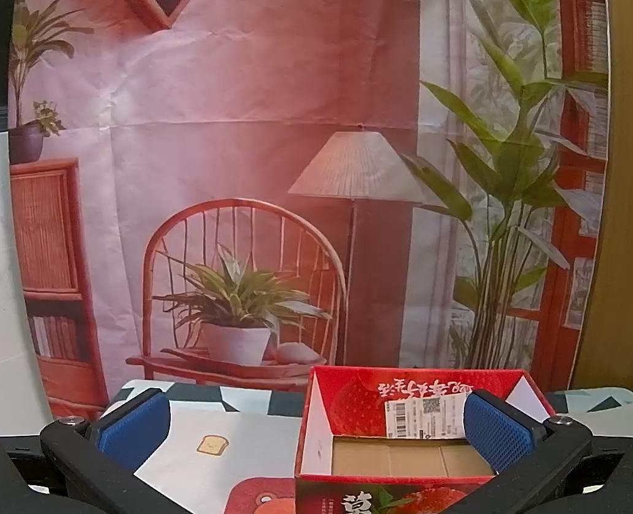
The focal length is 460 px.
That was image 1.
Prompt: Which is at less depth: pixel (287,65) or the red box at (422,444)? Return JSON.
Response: {"result": "red box at (422,444)"}

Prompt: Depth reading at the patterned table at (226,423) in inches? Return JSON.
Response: {"result_in": 25.9}

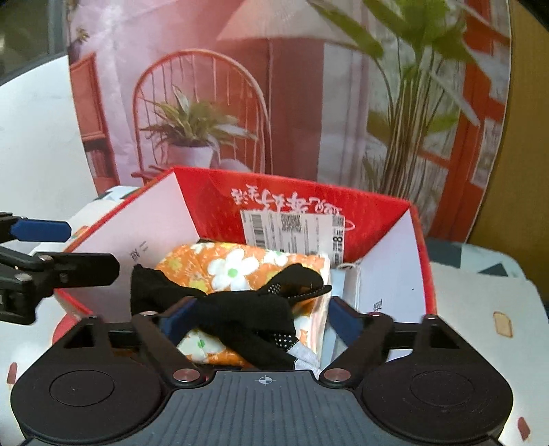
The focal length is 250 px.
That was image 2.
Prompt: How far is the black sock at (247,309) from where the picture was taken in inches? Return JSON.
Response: {"result_in": 7.3}

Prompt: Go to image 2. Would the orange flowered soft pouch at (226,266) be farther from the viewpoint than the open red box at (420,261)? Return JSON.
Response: {"result": true}

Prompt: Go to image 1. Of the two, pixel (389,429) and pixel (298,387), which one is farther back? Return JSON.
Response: {"result": "pixel (298,387)"}

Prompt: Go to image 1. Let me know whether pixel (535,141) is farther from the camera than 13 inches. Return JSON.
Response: {"result": true}

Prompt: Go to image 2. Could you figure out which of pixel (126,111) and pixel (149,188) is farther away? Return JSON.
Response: {"result": "pixel (126,111)"}

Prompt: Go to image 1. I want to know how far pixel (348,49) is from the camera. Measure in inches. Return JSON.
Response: {"result_in": 28.3}

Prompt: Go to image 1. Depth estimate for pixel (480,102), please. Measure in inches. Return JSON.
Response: {"result_in": 28.5}

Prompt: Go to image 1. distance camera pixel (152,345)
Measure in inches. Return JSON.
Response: {"result_in": 35.2}

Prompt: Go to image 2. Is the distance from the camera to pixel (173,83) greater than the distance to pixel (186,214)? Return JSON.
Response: {"result": true}

